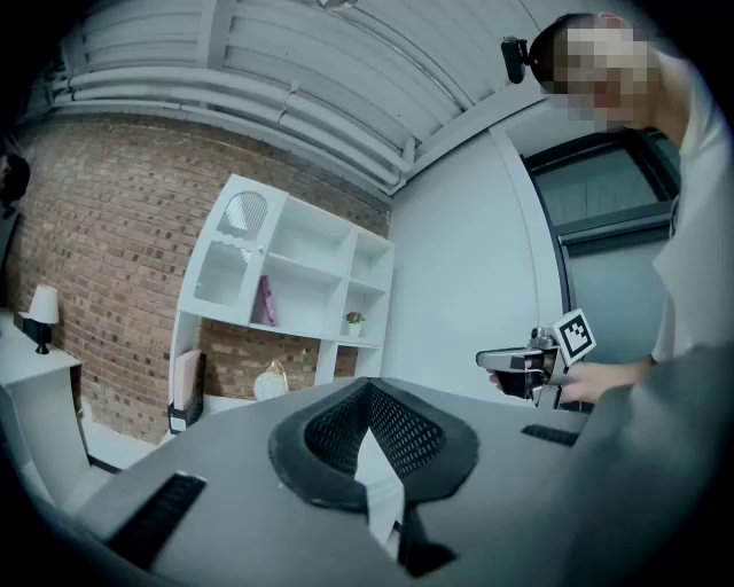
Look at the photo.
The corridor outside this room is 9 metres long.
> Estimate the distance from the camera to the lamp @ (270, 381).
Somewhere near 0.557 metres.
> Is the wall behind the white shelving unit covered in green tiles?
No, the wall behind it is brick.
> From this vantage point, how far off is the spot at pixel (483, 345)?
The spot at pixel (483, 345) sits about 0.689 metres away.
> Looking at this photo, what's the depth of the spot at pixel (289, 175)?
Close to 1.083 metres.
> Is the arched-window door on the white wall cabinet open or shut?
The cabinet door is shut.
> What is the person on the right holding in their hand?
They are holding a handheld device with a black-and-white square marker on it.
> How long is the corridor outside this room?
The corridor is 9 metres long.
